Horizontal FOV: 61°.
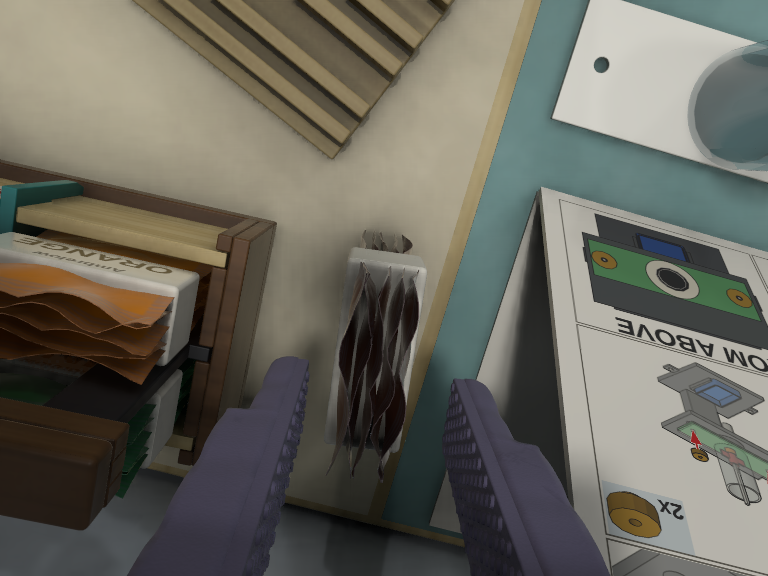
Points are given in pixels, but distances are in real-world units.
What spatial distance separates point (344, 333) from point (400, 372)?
0.076ft

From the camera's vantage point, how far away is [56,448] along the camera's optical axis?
0.155m

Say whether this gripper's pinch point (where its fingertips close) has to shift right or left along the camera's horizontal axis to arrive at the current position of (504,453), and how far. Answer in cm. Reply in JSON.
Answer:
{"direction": "right", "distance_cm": 3.0}

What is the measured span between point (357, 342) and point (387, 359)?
2.6 centimetres

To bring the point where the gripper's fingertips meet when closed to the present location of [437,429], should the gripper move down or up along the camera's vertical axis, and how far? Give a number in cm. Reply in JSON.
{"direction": "down", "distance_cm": 4.0}

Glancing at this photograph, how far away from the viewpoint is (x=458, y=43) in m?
0.313

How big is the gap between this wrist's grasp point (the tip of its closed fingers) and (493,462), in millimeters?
64

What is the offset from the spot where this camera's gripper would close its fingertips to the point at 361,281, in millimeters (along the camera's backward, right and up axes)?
(-21, -5, 39)

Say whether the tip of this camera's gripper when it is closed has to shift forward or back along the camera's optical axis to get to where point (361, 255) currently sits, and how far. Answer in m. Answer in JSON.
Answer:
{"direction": "forward", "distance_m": 0.040}

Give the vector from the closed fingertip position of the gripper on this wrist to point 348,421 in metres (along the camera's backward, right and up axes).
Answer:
(-0.018, -0.010, -0.009)

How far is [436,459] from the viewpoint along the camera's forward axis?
0.356 meters

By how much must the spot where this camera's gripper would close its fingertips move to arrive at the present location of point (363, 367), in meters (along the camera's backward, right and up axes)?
(-0.015, -0.005, 0.010)

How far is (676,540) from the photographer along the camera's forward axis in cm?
19.0

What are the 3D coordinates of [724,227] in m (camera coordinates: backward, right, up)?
(-0.332, 0.173, 0.031)

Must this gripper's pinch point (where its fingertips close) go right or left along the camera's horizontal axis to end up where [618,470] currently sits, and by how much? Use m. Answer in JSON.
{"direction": "right", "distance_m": 0.075}

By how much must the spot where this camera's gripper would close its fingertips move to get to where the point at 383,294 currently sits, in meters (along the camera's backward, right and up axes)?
(-0.019, 0.002, 0.034)

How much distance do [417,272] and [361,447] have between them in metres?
0.066

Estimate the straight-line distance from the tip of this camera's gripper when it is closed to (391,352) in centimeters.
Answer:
2.7

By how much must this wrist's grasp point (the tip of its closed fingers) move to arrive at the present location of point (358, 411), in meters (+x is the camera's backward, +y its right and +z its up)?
(-0.043, -0.007, -0.010)

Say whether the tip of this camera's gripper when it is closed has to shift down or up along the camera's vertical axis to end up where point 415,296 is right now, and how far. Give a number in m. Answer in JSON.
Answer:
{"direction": "up", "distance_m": 0.034}
